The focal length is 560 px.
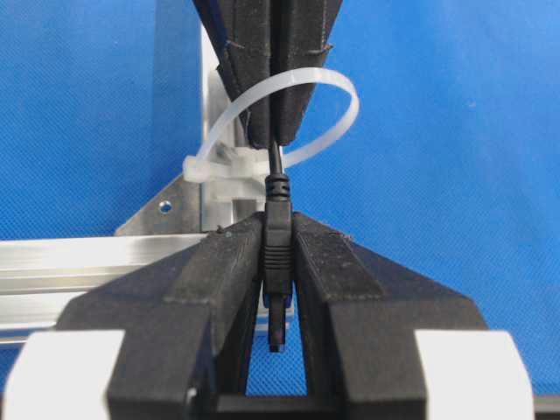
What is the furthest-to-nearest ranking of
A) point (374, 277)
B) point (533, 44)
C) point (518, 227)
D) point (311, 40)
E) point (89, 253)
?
1. point (533, 44)
2. point (518, 227)
3. point (89, 253)
4. point (311, 40)
5. point (374, 277)

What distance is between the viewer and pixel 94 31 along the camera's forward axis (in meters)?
0.25

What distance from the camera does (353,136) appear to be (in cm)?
23.5

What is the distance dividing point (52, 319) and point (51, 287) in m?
0.01

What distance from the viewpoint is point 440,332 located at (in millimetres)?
69

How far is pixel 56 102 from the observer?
0.773ft

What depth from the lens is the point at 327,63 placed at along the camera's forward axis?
252 millimetres

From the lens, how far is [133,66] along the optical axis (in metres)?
0.25

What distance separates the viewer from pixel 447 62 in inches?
10.09

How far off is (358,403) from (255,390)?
0.13 metres

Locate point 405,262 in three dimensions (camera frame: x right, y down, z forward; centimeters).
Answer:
(5.1, 2.1, 21.1)

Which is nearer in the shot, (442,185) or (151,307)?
(151,307)

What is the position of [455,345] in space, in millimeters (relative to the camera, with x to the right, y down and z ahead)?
(22, 17, 67)

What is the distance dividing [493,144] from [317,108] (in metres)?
0.08

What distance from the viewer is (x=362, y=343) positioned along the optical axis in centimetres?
6.8

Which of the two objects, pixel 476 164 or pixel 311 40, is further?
pixel 476 164

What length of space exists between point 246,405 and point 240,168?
123 millimetres

